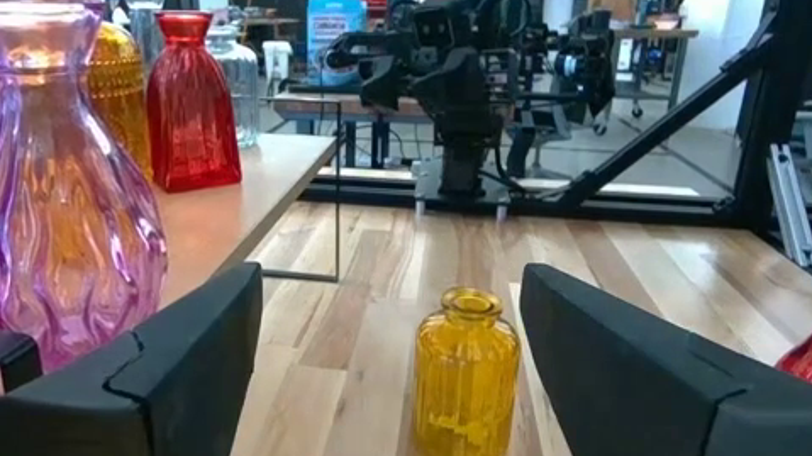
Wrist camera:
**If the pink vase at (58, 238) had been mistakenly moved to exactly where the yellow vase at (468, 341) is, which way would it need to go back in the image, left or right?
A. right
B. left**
B. left

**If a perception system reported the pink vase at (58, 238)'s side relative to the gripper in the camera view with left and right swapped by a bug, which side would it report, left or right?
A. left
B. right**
B. right

